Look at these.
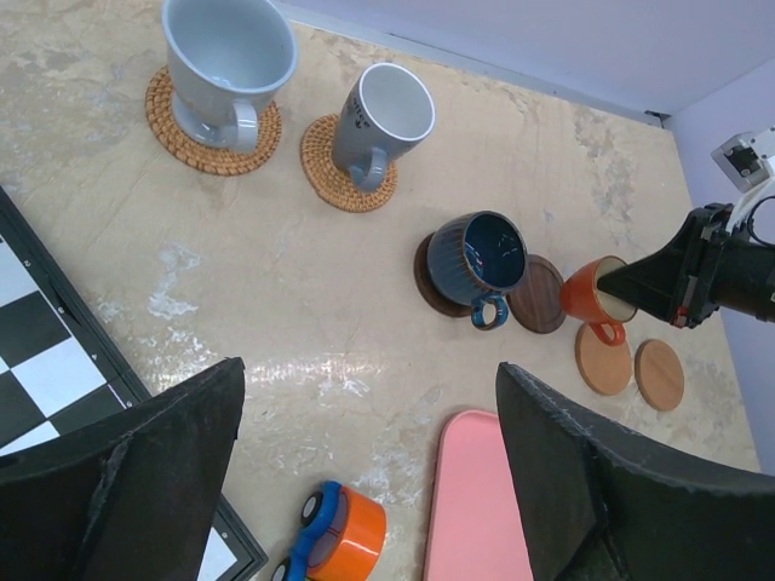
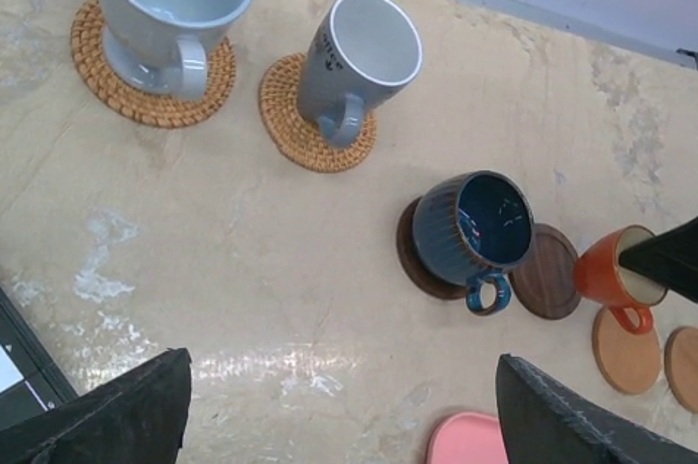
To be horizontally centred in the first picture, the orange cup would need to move left.
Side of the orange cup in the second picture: right.
